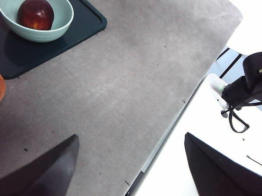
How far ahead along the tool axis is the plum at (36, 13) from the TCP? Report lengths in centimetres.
26.1 cm.
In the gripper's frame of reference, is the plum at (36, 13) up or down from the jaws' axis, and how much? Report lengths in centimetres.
7.6 cm up.
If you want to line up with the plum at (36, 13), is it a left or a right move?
Left.
